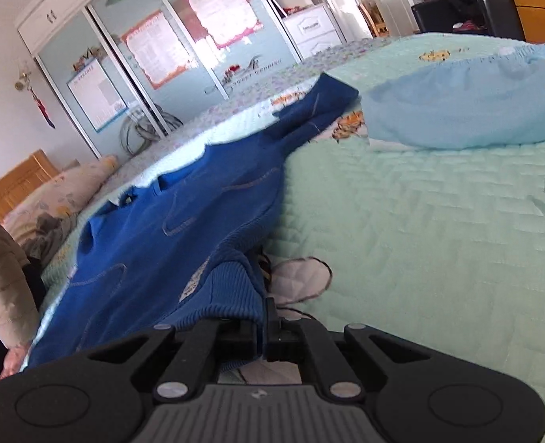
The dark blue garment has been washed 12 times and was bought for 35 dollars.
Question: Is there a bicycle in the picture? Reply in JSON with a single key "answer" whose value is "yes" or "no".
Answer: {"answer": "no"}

Question: Please compute the straight-line distance between the spot at pixel column 274, row 55 and the pale mint-green quilted bed cover at column 437, row 222. Give it in mm.
Answer: 2445 mm.

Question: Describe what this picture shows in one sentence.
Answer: A black gripper is at the edge of a bed with a pale green quilted cover, where a dark blue garment lies spread out and a light blue piece of fabric lies to the right.

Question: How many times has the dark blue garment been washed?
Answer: 12 times

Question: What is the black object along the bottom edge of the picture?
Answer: It is the black gripper of the robot or hand-held device that carries the camera.

Question: So which is further, the pale mint-green quilted bed cover at column 437, row 222 or the spot at pixel column 454, row 57?
Answer: The spot at pixel column 454, row 57.

Question: Guess how far the spot at pixel column 322, row 193 is from the lens. Give it in mm.
Answer: 293 mm.

